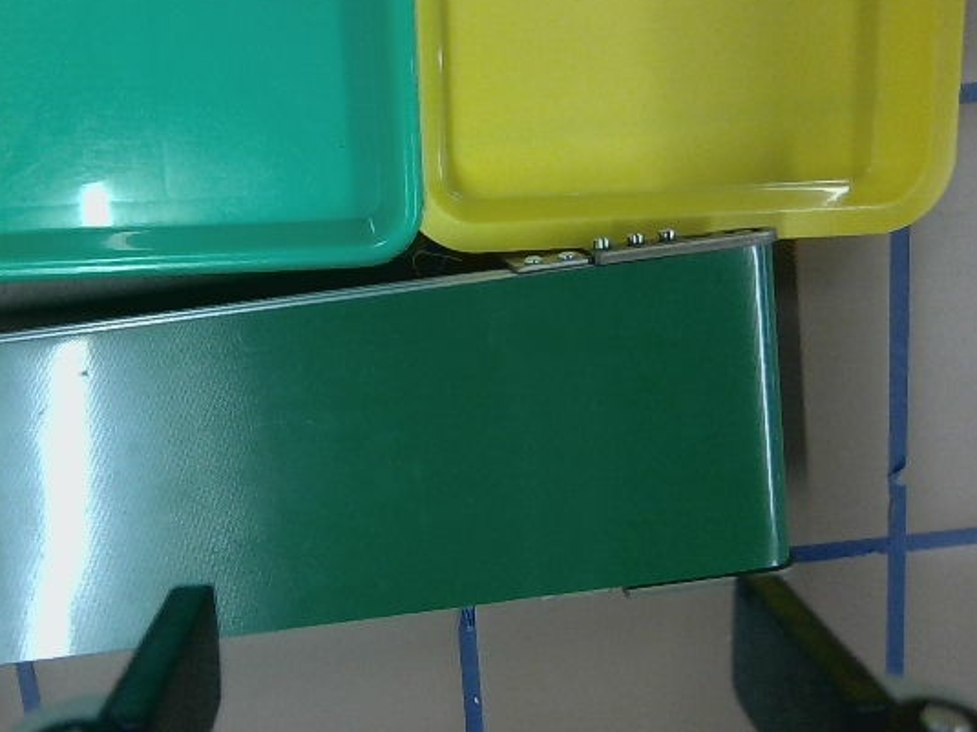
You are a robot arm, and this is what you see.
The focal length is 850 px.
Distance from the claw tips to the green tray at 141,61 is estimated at 0.333 m.
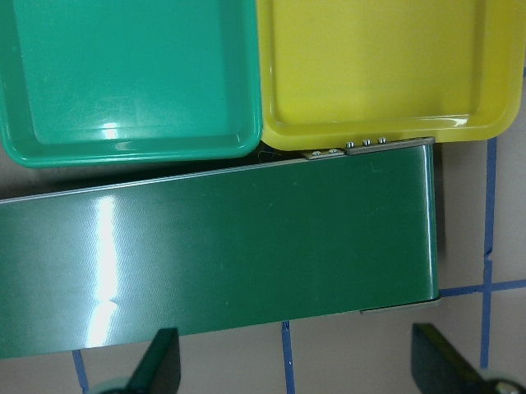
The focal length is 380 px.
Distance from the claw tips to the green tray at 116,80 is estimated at 0.319 m.
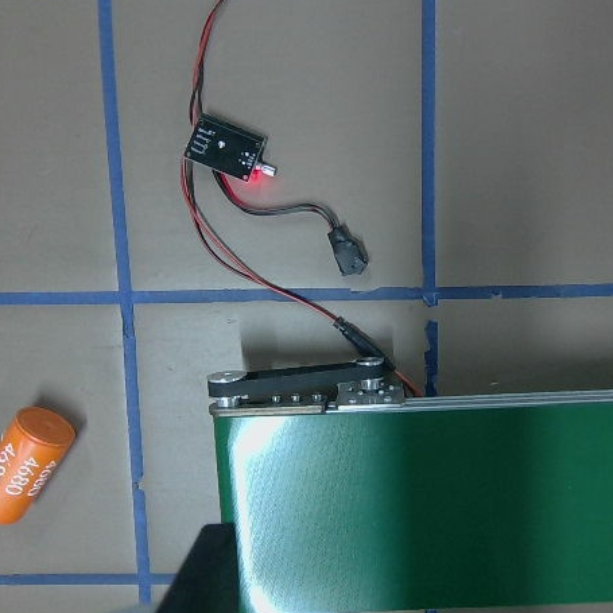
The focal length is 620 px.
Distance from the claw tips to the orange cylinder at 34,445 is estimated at 0.406 m.
